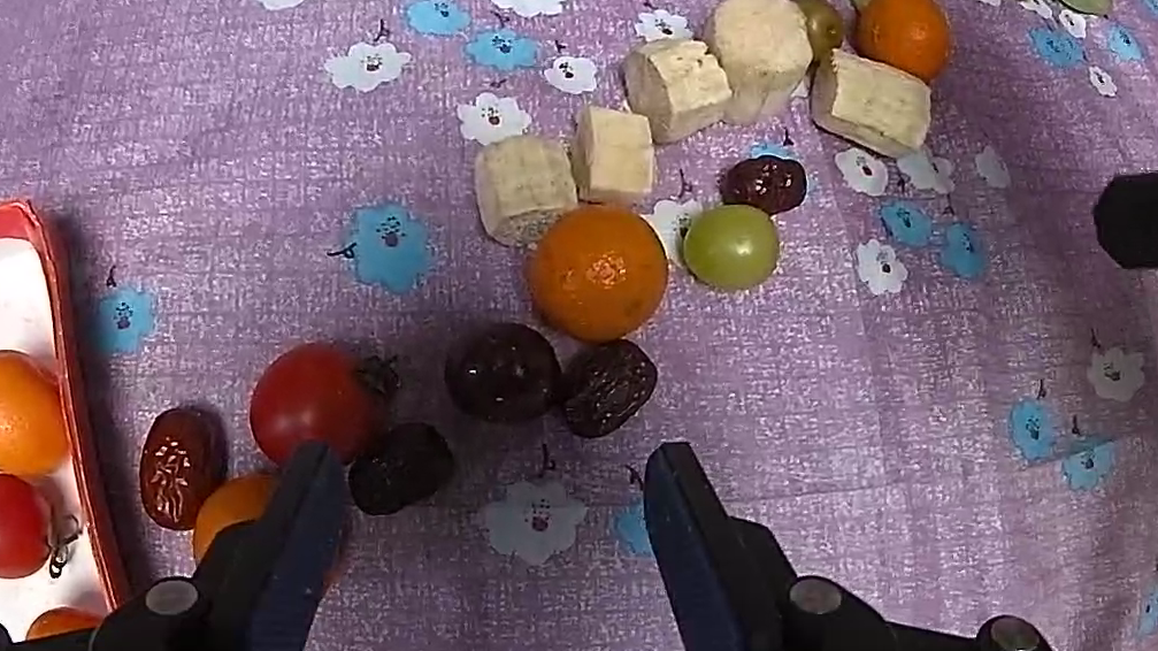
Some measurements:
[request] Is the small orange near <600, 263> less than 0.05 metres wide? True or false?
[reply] true
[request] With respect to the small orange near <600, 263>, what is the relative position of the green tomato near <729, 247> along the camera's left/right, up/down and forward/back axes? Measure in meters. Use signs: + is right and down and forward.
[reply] (0.038, -0.005, 0.015)
